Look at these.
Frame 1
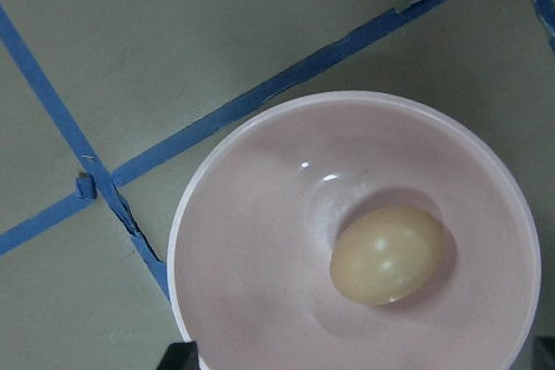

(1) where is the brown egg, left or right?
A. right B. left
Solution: A
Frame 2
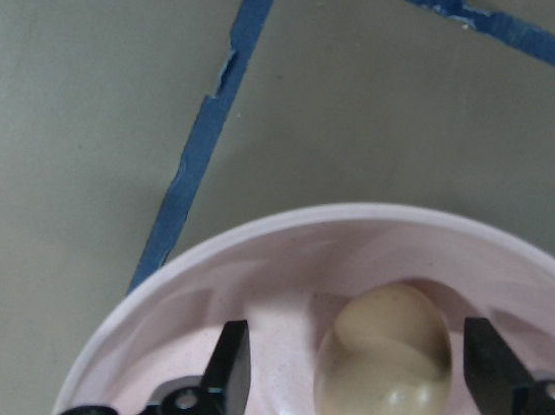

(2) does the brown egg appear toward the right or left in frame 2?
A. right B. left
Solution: A
